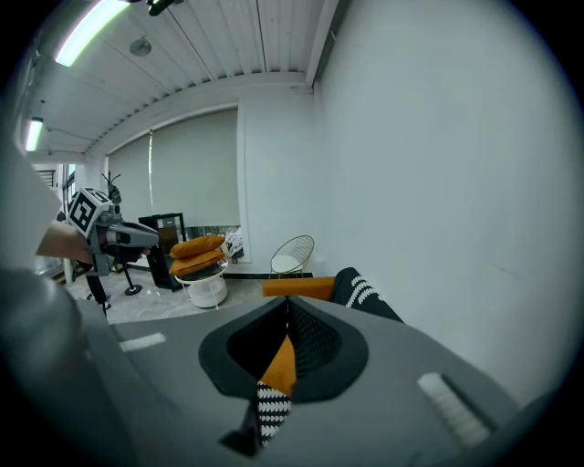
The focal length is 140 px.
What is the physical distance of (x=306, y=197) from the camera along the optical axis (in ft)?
5.268

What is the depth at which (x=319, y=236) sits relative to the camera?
1715 mm

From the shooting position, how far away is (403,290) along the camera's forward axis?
1.484ft

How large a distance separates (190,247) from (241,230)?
27.08 inches

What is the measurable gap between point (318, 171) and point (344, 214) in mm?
762

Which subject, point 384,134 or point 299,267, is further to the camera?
point 299,267

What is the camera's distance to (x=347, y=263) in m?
1.006

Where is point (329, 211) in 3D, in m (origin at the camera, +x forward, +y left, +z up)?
(1.357, -0.396, 0.194)

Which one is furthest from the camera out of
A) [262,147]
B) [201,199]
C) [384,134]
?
[201,199]

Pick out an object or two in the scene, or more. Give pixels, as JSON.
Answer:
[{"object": "pillow", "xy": [279, 360]}]

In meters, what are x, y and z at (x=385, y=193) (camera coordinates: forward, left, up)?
(0.574, -0.455, 0.175)

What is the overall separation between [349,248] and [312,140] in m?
1.306

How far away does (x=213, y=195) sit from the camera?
1.702m

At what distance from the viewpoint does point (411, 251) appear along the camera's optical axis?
16.93 inches

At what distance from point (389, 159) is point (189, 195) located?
7.396 ft

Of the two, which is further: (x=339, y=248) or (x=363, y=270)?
(x=339, y=248)

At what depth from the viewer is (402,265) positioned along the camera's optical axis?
1.559 feet

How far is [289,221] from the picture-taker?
166.9 centimetres
